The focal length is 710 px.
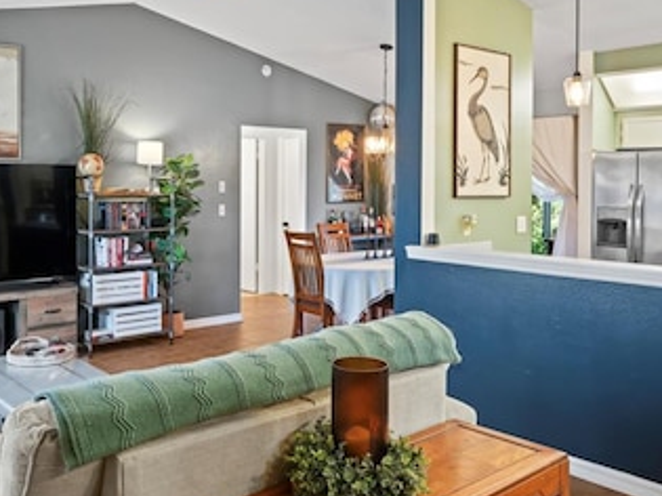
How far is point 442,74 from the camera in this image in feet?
13.4

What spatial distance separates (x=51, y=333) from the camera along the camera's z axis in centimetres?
538

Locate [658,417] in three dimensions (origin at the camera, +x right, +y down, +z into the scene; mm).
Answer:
(1388, 709, 3154)

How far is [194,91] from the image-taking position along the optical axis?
6594mm

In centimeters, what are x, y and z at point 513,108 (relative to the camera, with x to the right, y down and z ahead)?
(120, -93, 467)

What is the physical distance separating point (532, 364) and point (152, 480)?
246 centimetres

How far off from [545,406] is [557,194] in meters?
3.34

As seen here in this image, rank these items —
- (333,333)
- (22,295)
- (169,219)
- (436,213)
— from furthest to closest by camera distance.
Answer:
(169,219), (22,295), (436,213), (333,333)

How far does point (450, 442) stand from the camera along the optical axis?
207 centimetres

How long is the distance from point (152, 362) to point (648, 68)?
14.8 ft

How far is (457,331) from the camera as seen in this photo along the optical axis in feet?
12.8

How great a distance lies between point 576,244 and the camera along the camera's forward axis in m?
6.41

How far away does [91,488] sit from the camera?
1.56m

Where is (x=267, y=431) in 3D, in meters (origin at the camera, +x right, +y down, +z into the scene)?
(-0.16, 0.44, 1.75)

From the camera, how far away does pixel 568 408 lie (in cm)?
347

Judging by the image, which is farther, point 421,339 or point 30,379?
point 30,379

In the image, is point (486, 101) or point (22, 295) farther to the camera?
point (22, 295)

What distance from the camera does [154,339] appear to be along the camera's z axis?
623cm

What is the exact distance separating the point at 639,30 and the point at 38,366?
15.6ft

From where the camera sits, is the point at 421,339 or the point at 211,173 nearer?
the point at 421,339

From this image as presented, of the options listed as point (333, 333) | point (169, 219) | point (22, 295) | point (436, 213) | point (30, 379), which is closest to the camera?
point (333, 333)

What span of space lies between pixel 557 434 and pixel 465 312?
73 cm

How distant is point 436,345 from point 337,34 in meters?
4.61
